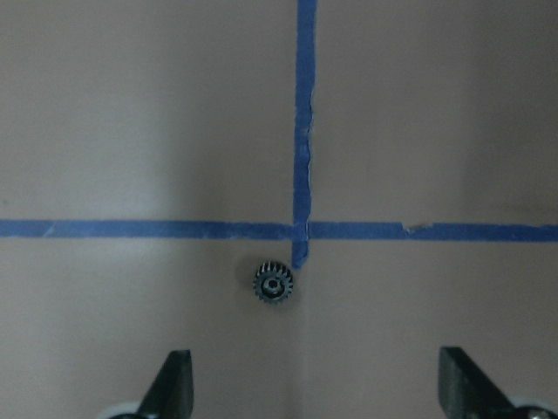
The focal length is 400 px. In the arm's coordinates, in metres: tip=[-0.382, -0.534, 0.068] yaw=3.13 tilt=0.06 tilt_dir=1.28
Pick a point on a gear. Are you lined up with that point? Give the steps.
Gear: pixel (274, 284)
Going straight down, the gripper lands at: (306, 292)
Gap right in the picture ≈ -0.018 m
Gap up in the picture ≈ 0.007 m
Picture right, in the arm's axes = (cos(yaw), sin(yaw)) = (cos(3.13), sin(3.13)) = (-1.000, 0.012)
Picture up, in the arm's axes = (-sin(yaw), cos(yaw)) = (-0.012, -1.000)
Move = gap right × picture right + gap up × picture up = -0.018 × (-1.000, 0.012) + 0.007 × (-0.012, -1.000) = (0.018, -0.007) m
Goal = tip + move = (-0.382, -0.534) + (0.018, -0.007) = (-0.364, -0.541) m
Distance to move = √(0.018² + (-0.007)²) = 0.019 m
Lined up (within 0.02 m)? 0.019 < 0.02, so yes
